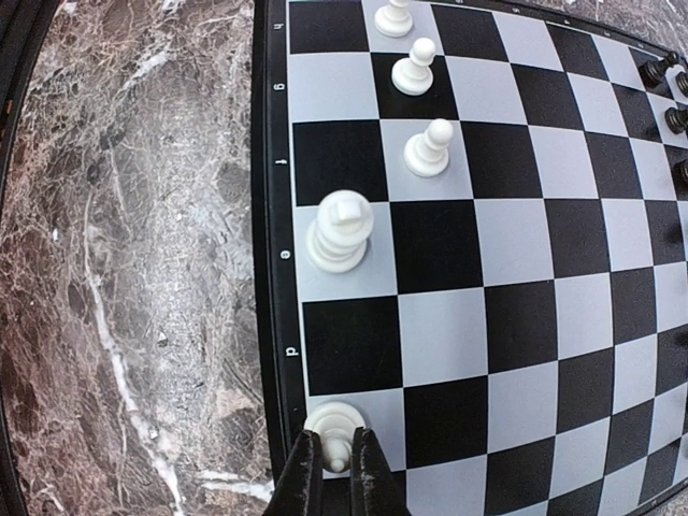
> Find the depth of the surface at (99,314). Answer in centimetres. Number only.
13.0
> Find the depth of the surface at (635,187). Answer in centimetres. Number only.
13.1
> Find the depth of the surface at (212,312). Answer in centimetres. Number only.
13.3
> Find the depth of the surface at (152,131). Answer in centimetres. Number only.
13.9
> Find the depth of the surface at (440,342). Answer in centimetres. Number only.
11.9
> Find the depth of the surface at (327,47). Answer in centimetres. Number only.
13.0
